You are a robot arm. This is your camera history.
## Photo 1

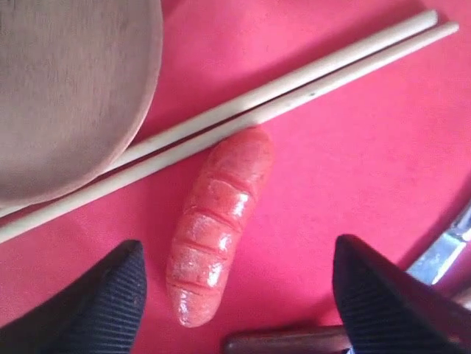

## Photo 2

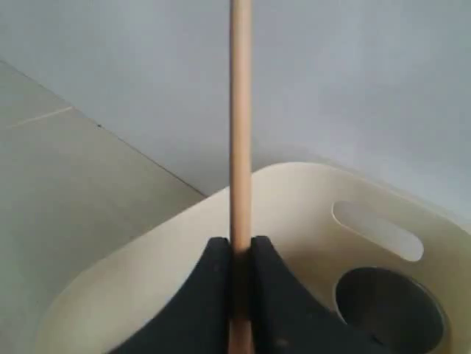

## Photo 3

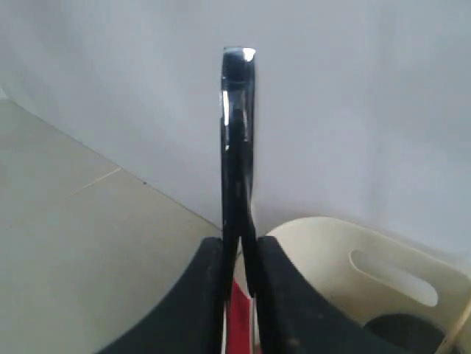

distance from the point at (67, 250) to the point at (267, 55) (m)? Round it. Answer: 0.50 m.
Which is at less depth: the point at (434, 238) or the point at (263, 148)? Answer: The point at (434, 238).
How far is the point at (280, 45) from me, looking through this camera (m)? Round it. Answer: 0.29 m.
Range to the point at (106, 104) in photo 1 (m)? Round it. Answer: 0.15 m.
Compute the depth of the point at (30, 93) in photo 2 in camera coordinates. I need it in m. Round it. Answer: 0.82 m.
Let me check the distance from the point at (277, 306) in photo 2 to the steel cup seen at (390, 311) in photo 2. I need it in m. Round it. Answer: 0.24 m.
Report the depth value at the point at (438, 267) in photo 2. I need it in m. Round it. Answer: 0.26 m.
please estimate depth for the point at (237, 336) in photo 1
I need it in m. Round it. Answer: 0.19 m.
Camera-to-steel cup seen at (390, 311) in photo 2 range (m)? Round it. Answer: 0.27 m.
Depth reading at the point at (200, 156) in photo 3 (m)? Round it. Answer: 0.51 m.
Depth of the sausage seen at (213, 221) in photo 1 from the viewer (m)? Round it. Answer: 0.15 m.
